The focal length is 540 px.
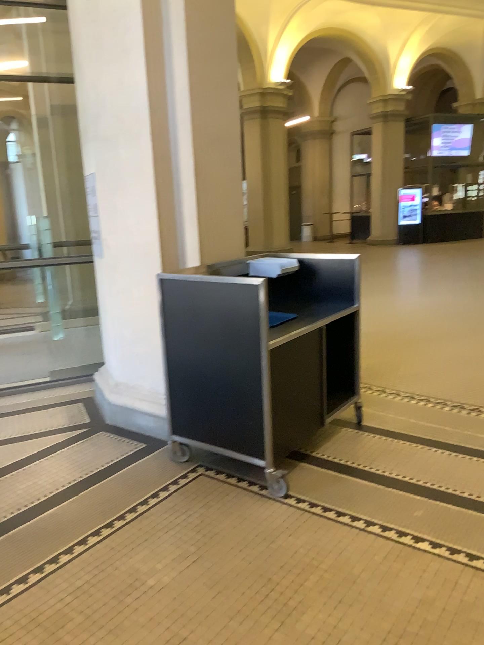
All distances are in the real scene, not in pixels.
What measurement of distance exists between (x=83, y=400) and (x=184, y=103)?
99.6 inches

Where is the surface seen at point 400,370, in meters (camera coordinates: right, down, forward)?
(1.43, 0.49, 4.80)

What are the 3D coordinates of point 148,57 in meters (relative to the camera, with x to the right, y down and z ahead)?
(-0.58, -1.63, 3.40)

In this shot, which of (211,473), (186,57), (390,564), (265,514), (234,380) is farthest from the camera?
(186,57)

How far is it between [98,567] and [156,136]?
252 centimetres

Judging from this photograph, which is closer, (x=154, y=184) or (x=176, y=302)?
(x=176, y=302)

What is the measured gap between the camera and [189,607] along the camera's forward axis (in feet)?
6.98

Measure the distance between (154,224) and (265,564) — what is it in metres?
2.16

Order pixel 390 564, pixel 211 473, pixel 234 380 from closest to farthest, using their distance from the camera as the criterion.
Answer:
pixel 390 564 < pixel 234 380 < pixel 211 473

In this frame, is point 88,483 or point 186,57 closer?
point 88,483

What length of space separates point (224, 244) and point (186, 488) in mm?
1698

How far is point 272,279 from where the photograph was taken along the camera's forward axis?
12.5 feet

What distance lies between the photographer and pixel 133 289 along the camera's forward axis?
374 centimetres

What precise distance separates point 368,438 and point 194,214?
1.88m

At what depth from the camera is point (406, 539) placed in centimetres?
249

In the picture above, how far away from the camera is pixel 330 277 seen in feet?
12.5

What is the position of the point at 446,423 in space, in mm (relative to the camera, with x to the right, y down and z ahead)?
(1417, 745, 3703)

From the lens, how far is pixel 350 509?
2756 millimetres

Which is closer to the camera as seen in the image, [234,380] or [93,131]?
[234,380]

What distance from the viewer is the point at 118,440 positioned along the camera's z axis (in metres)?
3.69

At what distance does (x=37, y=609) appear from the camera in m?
2.15

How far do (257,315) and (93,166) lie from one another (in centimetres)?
181

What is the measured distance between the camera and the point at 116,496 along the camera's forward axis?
9.72 feet
